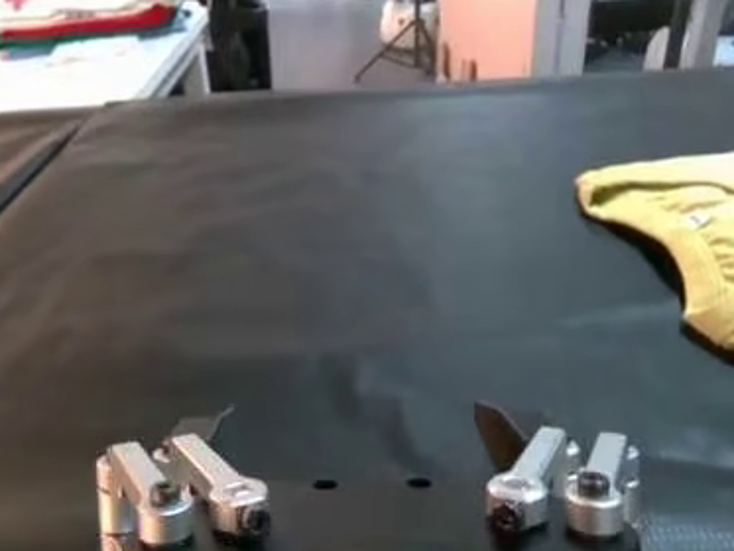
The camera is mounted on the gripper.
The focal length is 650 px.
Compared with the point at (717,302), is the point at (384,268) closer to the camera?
Nope
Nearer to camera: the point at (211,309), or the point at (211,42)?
The nearer one is the point at (211,309).
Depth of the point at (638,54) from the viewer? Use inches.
141.5in, roughly.
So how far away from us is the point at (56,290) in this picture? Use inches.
Estimated at 15.3in.
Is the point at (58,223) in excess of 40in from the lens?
Nope
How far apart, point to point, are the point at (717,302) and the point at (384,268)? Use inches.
It comes to 7.1in.
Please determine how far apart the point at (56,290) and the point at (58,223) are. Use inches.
They're about 3.7in apart.
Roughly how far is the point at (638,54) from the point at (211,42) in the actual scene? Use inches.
I get 105.4in.
